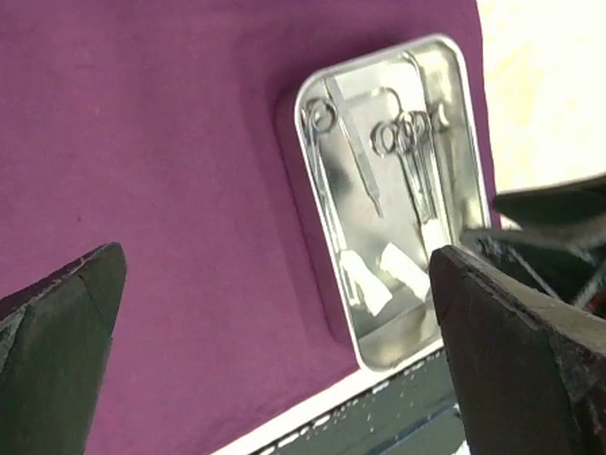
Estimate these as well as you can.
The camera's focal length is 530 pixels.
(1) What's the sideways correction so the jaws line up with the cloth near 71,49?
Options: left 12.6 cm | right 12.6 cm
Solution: left 12.6 cm
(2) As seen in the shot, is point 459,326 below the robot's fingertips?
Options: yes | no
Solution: yes
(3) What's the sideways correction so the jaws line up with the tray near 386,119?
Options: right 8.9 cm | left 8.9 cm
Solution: right 8.9 cm
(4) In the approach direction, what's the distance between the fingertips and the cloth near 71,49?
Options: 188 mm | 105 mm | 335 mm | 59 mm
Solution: 188 mm
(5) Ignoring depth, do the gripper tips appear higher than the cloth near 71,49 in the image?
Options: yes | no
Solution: no
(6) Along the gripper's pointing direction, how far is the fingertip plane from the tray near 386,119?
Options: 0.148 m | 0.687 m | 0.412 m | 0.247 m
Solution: 0.247 m
